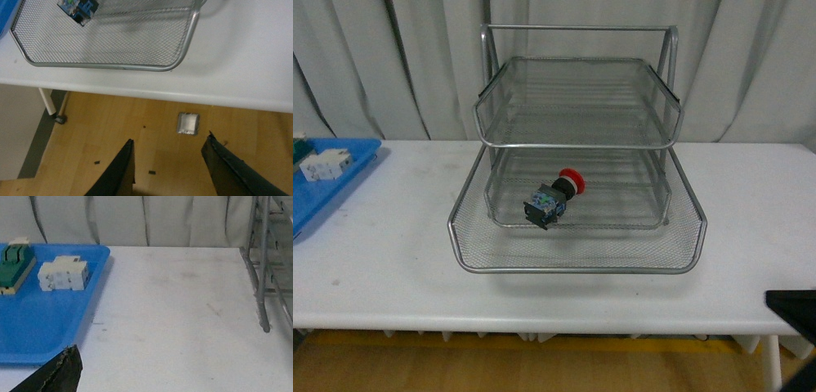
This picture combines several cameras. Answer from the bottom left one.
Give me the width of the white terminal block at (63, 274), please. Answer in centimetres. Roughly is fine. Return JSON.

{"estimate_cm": 9}

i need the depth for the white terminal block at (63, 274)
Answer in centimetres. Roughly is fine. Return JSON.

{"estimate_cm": 60}

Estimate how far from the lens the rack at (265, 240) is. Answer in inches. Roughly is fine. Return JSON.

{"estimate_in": 21}

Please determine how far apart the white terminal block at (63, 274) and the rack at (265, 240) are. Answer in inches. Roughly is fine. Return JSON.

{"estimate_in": 14}

